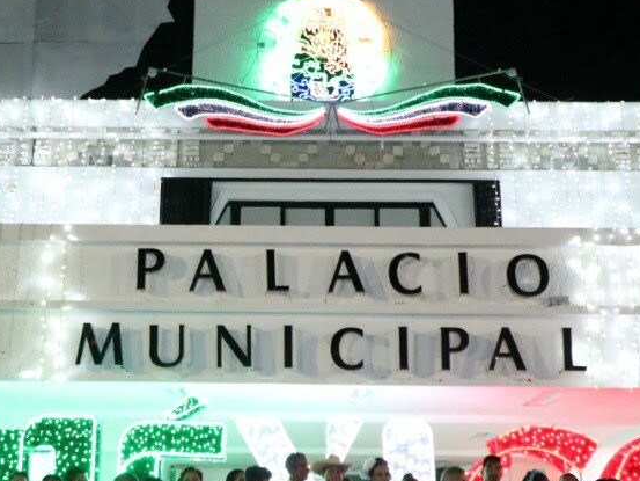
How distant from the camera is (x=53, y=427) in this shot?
16592 millimetres

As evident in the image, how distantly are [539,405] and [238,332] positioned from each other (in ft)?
15.8

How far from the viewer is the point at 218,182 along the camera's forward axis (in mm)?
17110

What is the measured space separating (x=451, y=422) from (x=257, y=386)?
5004 millimetres

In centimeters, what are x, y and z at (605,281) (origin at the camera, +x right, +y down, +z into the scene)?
(380, 54, 1463)

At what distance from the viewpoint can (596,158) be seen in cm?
1724

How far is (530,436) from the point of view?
13644 millimetres

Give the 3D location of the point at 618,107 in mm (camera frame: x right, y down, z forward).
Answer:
(4690, -2094, 17334)

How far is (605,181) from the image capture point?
17.1 m

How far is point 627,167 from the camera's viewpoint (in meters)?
17.2

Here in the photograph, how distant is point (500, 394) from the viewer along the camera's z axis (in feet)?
49.6

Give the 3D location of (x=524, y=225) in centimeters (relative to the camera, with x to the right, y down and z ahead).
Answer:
(309, -23, 1655)

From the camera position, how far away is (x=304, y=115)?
55.1ft

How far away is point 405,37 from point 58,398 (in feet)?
26.7

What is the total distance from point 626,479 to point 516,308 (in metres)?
2.72

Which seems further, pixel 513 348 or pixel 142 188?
pixel 142 188

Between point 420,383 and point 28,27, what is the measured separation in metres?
9.13

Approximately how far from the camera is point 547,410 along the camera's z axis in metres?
16.7

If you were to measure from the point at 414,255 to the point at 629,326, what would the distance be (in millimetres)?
2949

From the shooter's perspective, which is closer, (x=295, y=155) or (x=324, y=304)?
(x=324, y=304)
